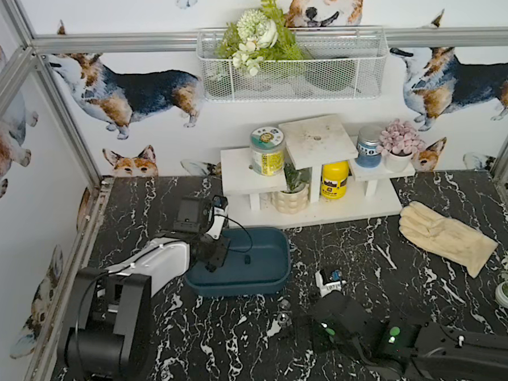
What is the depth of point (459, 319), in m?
0.953
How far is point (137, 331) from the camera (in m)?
0.514
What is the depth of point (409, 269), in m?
1.041
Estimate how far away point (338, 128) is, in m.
1.021
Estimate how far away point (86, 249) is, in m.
1.106
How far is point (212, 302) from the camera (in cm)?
98.3
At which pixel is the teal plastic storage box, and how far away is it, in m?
(257, 261), 1.054 m
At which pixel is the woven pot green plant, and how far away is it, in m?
(294, 199), 1.081 m
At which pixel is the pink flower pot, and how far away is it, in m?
(398, 144), 0.946 m
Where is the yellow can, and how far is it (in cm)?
(335, 175), 109.5 cm
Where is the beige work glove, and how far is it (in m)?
(459, 243), 1.084 m
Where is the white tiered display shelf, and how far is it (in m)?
(322, 177), 1.099 m
